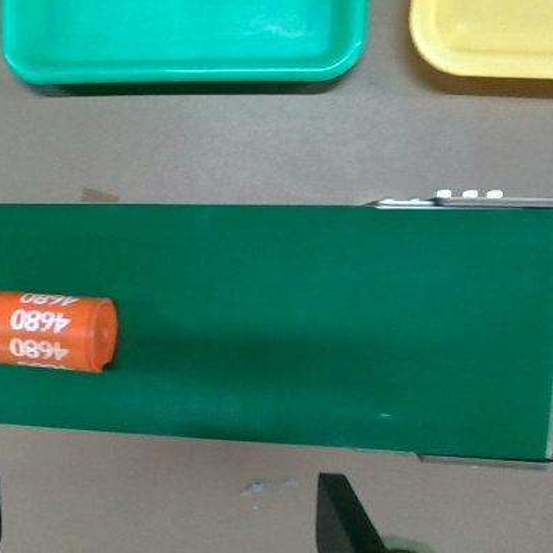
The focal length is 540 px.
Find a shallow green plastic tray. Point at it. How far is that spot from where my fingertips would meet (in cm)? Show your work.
Where the fingertips would meet: at (163, 486), depth: about 16.4 cm
Shallow green plastic tray: at (88, 16), depth: about 39.5 cm
Ahead = object depth - fingertip depth = 39.5 - 16.4 = 23.1 cm
Right of the fingertips: about -7.0 cm
Down from the fingertips: about -26.1 cm
Straight-line distance = sqrt(ahead^2 + right^2 + down^2) = sqrt(23.1^2 + (-7.0)^2 + (-26.1)^2) = 35.6 cm
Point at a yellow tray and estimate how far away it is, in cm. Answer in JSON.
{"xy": [492, 14], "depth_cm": 35.7}
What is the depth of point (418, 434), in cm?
32.8
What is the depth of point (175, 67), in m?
0.369
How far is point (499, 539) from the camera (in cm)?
39.9
